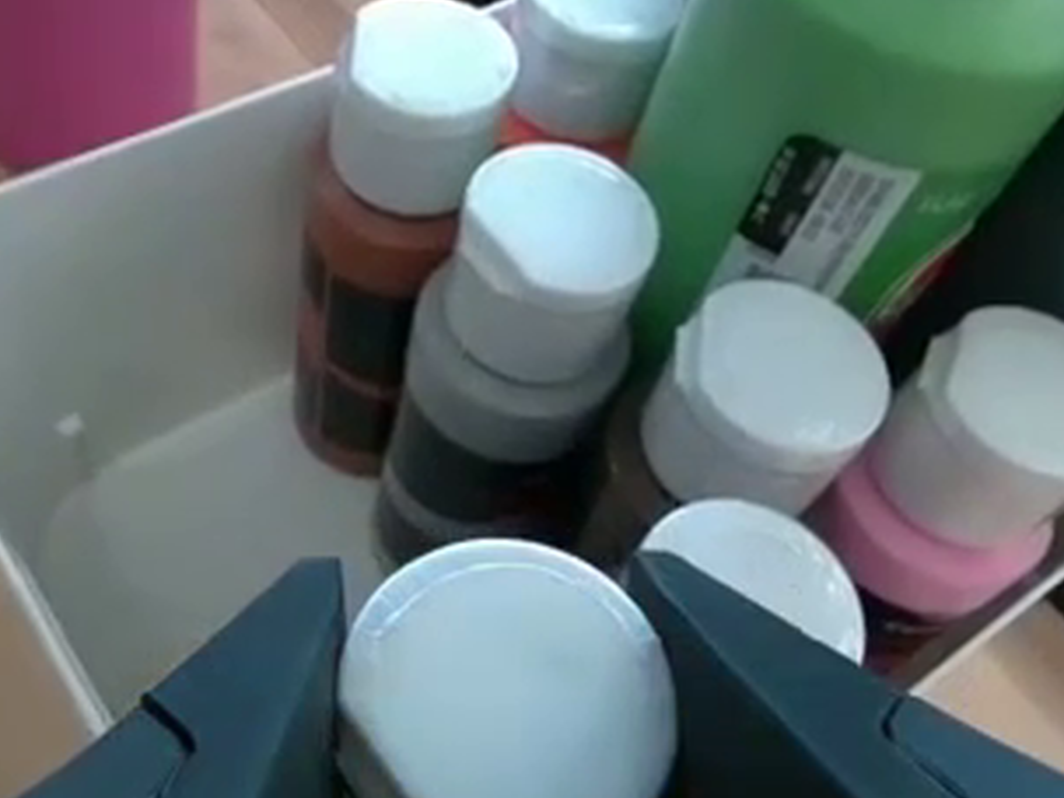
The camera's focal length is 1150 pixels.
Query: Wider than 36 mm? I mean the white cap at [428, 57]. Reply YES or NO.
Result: NO.
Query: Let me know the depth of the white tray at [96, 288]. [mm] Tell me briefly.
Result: Around 198 mm.
